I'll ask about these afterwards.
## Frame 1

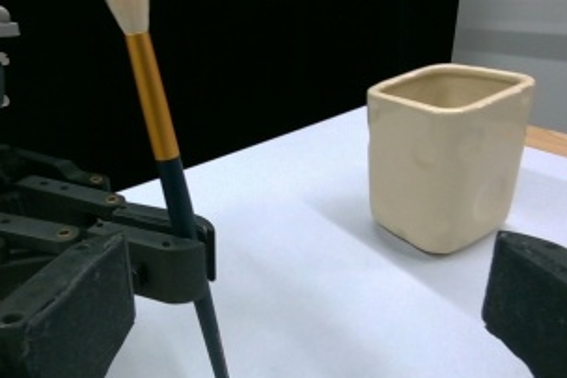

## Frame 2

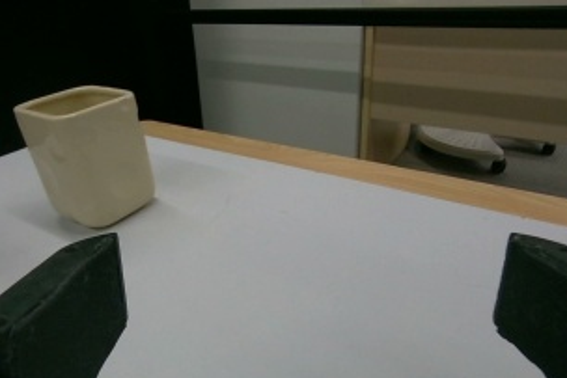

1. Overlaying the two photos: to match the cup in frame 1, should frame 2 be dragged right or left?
Right.
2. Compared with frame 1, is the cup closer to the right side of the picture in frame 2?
No.
